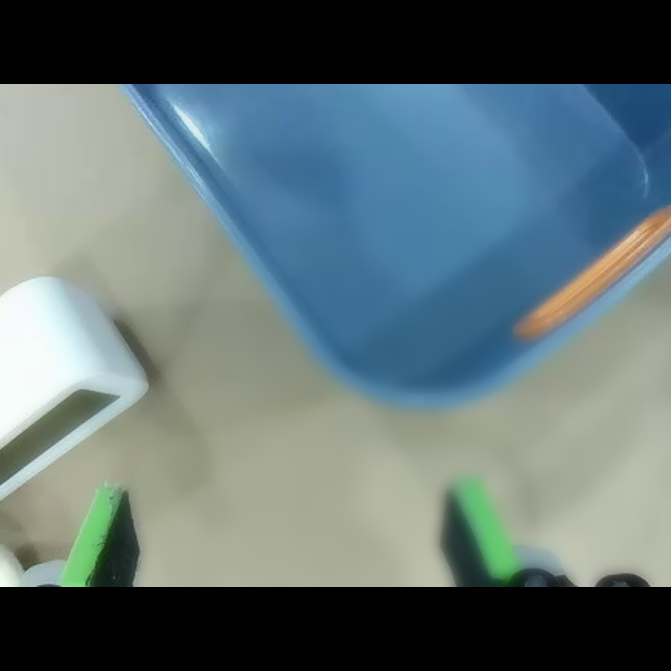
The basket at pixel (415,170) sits 25.7 cm from the camera.
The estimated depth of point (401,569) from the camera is 23.4 cm.
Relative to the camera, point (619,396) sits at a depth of 24.2 cm.
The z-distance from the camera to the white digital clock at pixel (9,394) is 17.7 cm.
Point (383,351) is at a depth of 24.5 cm.
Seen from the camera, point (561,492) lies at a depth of 23.6 cm.
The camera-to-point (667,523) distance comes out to 23.2 cm.
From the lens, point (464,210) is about 25.4 cm away.
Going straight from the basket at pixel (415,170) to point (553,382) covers 11.8 cm.
